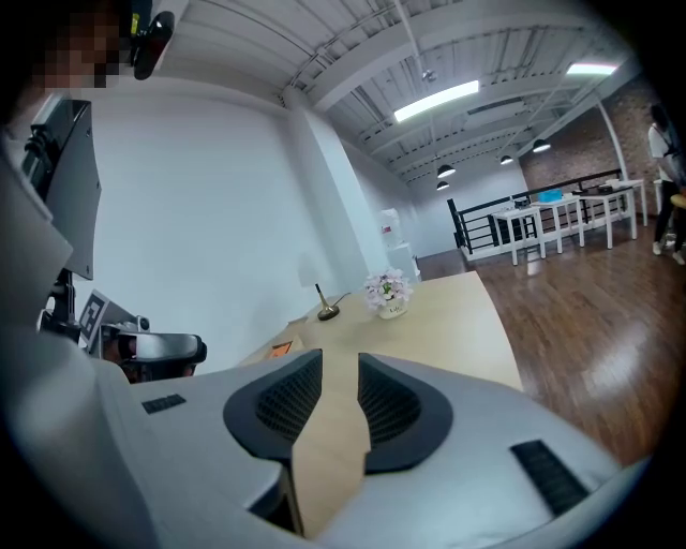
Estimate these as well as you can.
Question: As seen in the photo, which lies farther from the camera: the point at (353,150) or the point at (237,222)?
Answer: the point at (353,150)

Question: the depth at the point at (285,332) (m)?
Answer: roughly 0.69 m

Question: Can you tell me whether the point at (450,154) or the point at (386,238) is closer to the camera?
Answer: the point at (386,238)

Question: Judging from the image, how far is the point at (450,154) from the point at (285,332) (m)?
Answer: roughly 5.90 m

